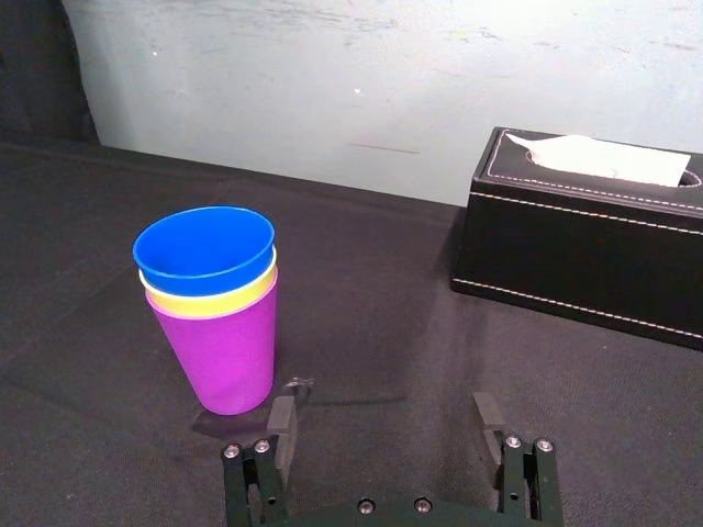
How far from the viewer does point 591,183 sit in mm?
285

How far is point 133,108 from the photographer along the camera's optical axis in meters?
0.87

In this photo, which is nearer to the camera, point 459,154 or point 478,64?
point 478,64

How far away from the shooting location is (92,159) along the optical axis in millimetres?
549

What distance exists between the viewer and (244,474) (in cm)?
14.3

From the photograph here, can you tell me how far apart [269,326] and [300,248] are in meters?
0.17

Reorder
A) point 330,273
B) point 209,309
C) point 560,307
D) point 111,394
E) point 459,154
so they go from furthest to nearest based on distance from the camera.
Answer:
point 459,154, point 330,273, point 560,307, point 111,394, point 209,309

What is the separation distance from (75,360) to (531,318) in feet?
1.03

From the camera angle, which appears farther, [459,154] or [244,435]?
[459,154]

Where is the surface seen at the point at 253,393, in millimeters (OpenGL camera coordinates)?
(-57, -68, -239)

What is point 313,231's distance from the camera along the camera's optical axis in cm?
41.4

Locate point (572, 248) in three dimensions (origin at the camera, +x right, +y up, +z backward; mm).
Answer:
(145, 15, -288)

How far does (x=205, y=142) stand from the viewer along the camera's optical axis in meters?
0.86

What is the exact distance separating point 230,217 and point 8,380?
7.17 inches

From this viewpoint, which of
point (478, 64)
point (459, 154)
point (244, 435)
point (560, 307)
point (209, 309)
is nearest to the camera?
point (209, 309)

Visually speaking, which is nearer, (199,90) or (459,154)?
(459,154)

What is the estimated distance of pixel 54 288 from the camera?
0.34 meters

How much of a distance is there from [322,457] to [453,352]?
4.43 inches

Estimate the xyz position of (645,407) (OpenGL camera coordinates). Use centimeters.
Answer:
(17.2, -8.2, -25.5)

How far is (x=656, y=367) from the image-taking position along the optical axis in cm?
28.1

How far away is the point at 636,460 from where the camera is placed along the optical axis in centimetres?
22.7

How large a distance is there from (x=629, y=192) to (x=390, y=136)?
1.601 feet

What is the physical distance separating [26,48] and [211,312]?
29.51 inches
